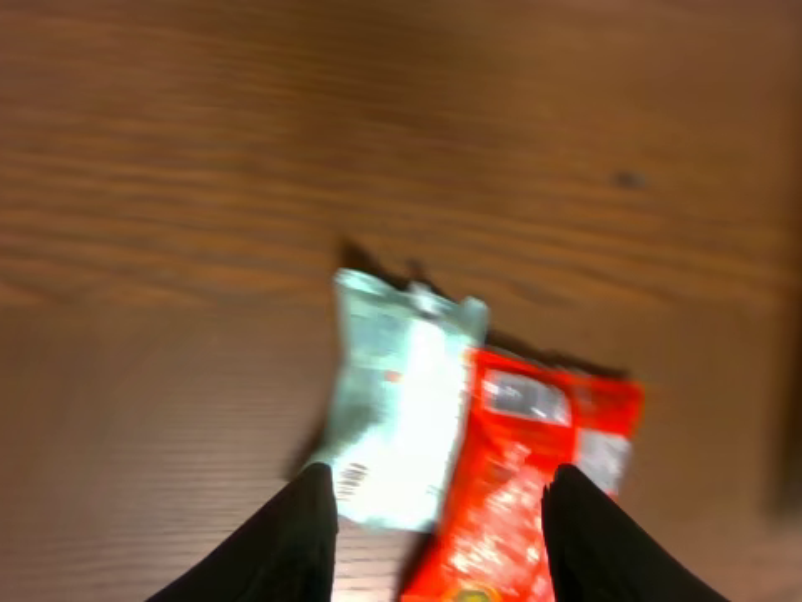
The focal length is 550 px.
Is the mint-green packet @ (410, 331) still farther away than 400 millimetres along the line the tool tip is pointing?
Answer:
no
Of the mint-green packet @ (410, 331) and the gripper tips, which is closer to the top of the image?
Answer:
The mint-green packet @ (410, 331) is closer to the top edge than the gripper tips.
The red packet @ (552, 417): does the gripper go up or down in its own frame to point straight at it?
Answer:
To aim directly at the red packet @ (552, 417), the end effector must shift, in its own frame, down.
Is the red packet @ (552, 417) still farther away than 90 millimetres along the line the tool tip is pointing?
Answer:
yes
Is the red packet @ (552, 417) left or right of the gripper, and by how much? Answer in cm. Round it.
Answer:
6 centimetres to the right, approximately.
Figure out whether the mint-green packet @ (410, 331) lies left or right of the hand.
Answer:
Left!
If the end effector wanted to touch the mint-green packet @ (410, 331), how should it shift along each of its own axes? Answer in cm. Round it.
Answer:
It's 1 centimetre to the left, 6 centimetres down and 17 centimetres forward.
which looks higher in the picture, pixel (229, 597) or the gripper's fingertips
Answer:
In the picture, the gripper's fingertips appear higher than pixel (229, 597).
